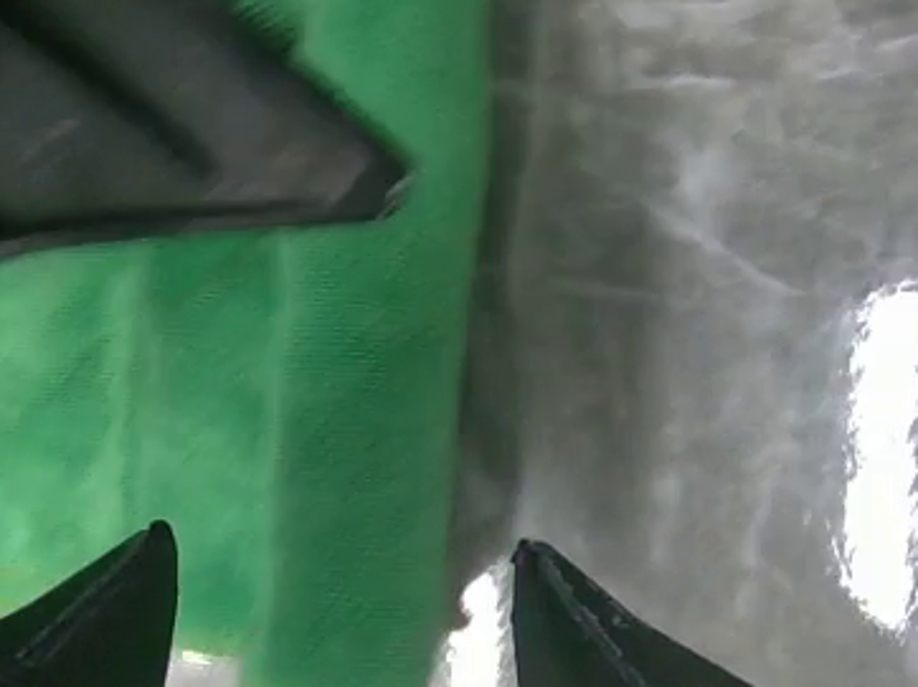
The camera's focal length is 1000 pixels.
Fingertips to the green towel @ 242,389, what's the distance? 7.1 centimetres
